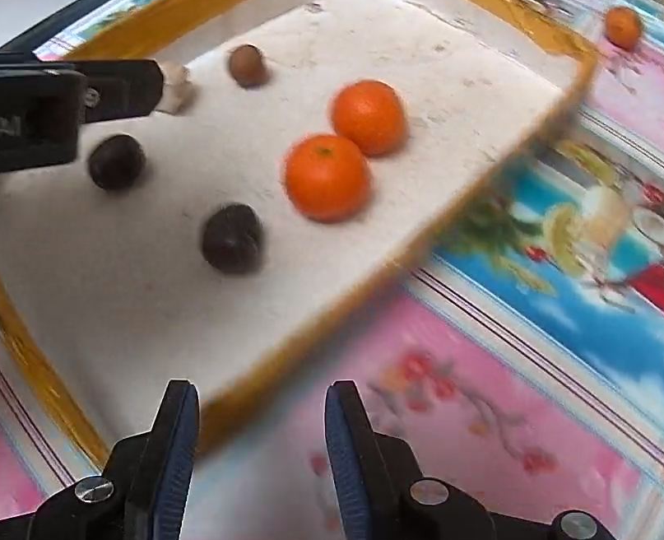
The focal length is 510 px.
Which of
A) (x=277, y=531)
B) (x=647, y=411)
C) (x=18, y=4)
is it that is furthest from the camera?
(x=18, y=4)

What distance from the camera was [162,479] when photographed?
7.8 centimetres

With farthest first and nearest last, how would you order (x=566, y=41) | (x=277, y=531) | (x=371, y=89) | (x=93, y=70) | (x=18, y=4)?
(x=18, y=4) > (x=566, y=41) > (x=371, y=89) > (x=277, y=531) > (x=93, y=70)

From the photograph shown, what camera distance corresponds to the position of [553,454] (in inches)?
6.27

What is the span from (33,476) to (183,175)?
146 mm

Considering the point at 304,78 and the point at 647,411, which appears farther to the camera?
the point at 304,78

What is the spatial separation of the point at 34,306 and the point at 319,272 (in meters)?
0.120

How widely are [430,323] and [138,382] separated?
110 mm

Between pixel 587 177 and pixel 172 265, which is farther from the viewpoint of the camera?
pixel 587 177

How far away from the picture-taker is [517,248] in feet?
0.674

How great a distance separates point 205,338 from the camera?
0.181 m

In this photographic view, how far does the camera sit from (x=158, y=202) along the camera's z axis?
8.47 inches

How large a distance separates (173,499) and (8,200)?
8.11 inches

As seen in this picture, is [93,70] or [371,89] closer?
[93,70]

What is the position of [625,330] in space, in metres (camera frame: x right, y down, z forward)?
(0.123, 0.025, 0.185)

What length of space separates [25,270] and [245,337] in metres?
0.107

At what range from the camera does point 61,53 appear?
28.9 cm

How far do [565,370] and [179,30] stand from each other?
254mm

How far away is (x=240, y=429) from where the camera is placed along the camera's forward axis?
0.163 m

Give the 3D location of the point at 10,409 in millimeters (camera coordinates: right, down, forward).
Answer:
(-120, 54, 159)

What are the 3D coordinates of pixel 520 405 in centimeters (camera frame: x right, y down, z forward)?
(6.9, 4.8, 17.0)

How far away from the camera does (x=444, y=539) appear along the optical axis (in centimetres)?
6.8

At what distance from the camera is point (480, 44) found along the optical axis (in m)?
0.276
